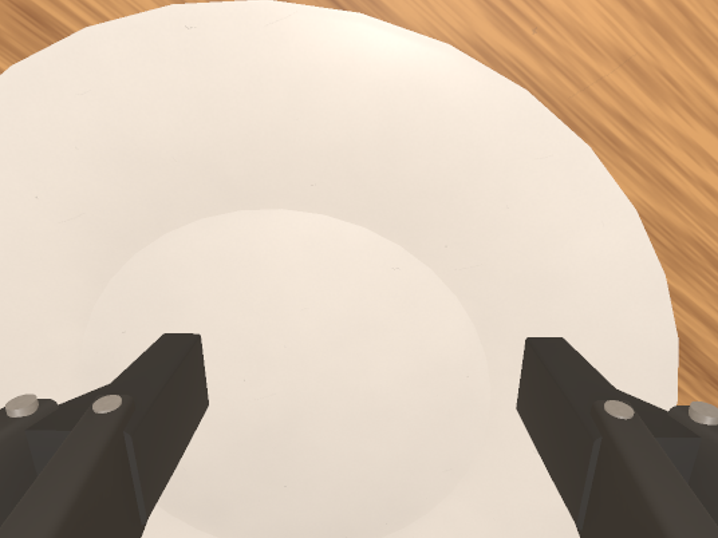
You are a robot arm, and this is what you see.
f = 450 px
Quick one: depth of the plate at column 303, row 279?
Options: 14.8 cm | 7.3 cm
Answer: 14.8 cm
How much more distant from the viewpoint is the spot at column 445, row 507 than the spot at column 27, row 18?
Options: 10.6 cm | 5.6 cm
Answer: 5.6 cm
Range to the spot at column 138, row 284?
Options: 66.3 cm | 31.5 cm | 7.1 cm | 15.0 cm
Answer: 15.0 cm
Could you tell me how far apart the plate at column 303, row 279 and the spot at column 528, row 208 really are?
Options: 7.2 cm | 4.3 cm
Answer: 7.2 cm
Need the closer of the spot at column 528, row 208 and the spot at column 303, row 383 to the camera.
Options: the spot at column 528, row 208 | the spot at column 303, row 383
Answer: the spot at column 528, row 208
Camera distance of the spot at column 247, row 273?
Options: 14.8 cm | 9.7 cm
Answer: 14.8 cm
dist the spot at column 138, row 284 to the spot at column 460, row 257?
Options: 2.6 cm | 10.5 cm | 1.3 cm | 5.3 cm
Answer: 10.5 cm
